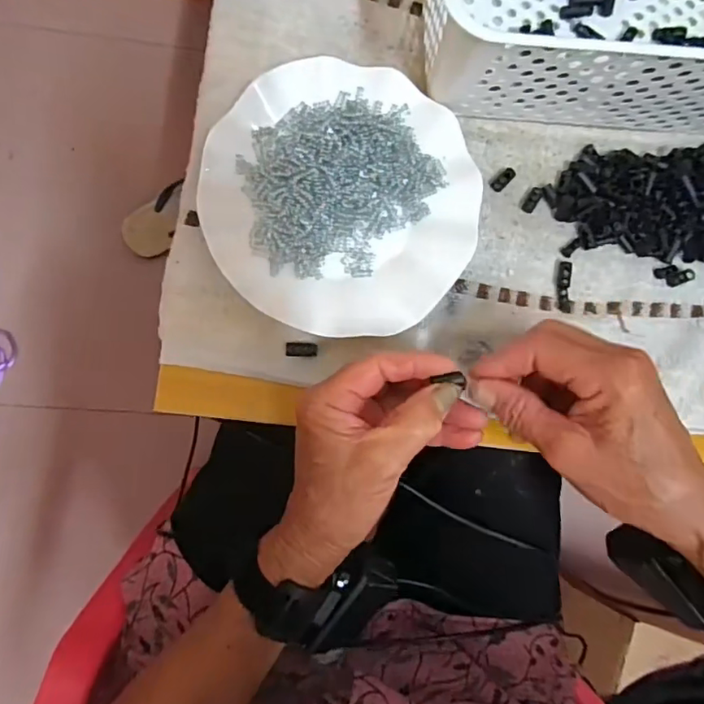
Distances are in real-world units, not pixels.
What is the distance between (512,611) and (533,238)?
0.299m

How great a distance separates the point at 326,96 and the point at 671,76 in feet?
0.701

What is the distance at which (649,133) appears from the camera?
0.394 m

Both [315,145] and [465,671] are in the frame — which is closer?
[315,145]

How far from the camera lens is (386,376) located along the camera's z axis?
309 millimetres

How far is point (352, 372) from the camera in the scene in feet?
1.006

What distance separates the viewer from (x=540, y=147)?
1.291ft

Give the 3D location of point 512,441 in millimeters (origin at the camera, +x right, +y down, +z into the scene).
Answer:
(96, 53, 329)

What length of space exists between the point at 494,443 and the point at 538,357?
0.068 m

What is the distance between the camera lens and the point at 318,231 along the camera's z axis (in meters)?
0.362

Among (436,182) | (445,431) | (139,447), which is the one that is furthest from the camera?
(139,447)

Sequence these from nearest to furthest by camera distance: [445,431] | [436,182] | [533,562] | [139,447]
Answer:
[445,431], [436,182], [533,562], [139,447]

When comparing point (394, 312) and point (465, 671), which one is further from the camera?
point (465, 671)

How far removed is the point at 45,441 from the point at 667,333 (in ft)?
2.675

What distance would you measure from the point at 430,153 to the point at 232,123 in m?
0.136

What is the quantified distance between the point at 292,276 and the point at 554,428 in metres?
0.185

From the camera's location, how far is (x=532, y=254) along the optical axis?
1.287 feet

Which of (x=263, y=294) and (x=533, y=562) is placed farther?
(x=533, y=562)

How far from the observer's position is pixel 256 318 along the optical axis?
0.362 metres

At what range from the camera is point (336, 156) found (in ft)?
1.171

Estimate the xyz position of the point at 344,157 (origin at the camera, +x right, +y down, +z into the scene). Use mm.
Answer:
(-5, -132, 358)

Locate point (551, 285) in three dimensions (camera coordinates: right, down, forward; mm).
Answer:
(144, -49, 392)

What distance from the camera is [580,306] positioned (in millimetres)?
393
